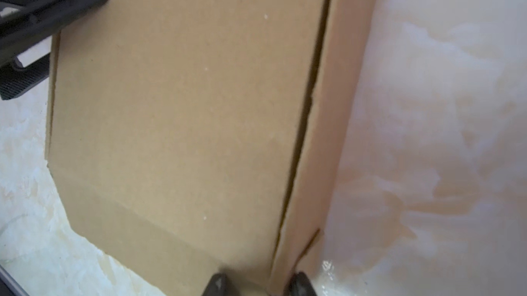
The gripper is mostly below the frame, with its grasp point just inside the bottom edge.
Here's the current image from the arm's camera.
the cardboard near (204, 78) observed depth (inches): 3.7
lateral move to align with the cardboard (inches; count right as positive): -0.7
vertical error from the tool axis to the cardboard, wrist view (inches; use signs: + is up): 2.5
